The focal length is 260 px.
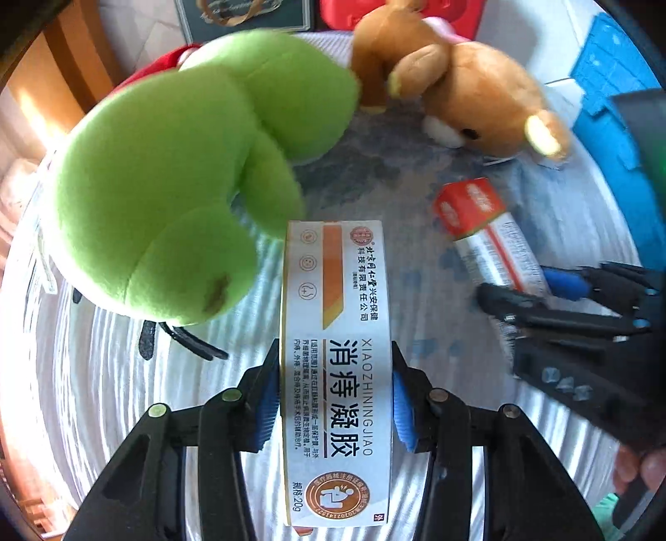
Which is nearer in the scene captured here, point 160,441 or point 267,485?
point 160,441

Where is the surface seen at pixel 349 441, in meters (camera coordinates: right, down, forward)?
(0.006, 0.060, 0.083)

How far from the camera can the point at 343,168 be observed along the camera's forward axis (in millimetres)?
179

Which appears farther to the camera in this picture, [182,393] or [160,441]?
[182,393]

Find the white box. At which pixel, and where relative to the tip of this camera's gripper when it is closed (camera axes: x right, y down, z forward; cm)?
(336,375), offset (0.2, 0.0, -3.9)

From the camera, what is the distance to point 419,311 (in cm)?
14.5

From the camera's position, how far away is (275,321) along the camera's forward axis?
141 mm

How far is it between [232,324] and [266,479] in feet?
0.310

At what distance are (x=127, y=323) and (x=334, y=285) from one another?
152 mm

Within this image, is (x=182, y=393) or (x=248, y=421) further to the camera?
(x=182, y=393)

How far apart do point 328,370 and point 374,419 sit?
26mm

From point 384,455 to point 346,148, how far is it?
20.5 cm

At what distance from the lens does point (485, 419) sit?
65 mm

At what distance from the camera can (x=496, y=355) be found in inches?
5.33

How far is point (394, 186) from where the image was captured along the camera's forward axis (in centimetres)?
17.5

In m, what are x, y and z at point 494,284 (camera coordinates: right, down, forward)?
(0.101, 0.001, 0.137)

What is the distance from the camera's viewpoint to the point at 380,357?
0.309 feet

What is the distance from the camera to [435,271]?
0.503 ft

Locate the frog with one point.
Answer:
(167, 187)
